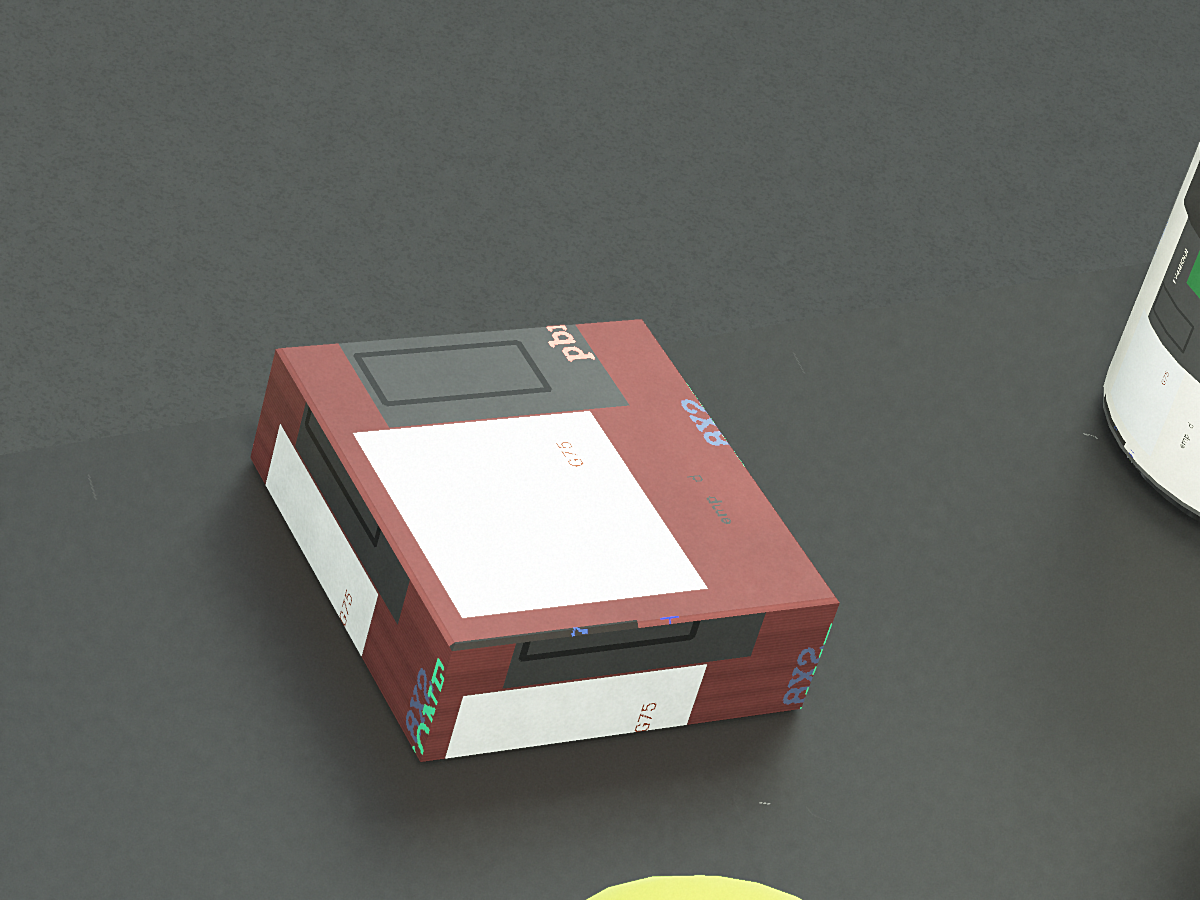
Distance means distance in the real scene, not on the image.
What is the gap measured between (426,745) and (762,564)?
0.228 ft

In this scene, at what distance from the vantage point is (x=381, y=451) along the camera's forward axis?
0.650m

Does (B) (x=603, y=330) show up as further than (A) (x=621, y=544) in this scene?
Yes

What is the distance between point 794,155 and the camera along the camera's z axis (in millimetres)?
2251

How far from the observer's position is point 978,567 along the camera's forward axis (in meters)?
0.711

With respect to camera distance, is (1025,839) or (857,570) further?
(857,570)

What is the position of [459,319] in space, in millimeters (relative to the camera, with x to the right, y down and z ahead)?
(-77, -71, 2031)

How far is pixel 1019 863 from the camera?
0.646 meters

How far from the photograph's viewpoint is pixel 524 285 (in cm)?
207.2

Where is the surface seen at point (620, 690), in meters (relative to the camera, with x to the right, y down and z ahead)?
(0.004, 0.041, 0.639)

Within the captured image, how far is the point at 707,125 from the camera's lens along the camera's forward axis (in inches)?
88.75

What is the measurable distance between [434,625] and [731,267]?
5.012ft

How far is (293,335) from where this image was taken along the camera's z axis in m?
1.983

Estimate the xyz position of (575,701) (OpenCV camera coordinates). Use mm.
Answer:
(-4, 43, 636)

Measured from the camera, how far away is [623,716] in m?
0.644

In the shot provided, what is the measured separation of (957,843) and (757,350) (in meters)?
0.141

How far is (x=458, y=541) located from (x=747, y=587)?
0.169ft

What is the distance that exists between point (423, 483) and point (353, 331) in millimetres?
1358

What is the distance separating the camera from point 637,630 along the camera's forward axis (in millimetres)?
631

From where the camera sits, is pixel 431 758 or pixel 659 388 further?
pixel 659 388

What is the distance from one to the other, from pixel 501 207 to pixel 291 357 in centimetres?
146.8
